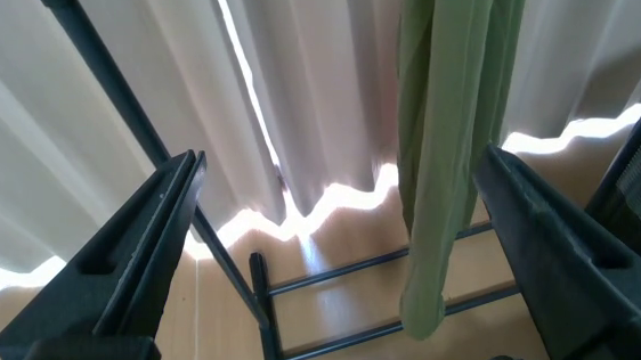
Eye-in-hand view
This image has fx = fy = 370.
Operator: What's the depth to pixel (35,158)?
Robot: Its depth is about 64.2 cm.
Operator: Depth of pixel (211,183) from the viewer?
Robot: I'd estimate 78.6 cm.
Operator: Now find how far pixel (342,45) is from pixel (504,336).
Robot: They're about 62.0 cm apart.
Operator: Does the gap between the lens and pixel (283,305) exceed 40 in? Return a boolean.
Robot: false
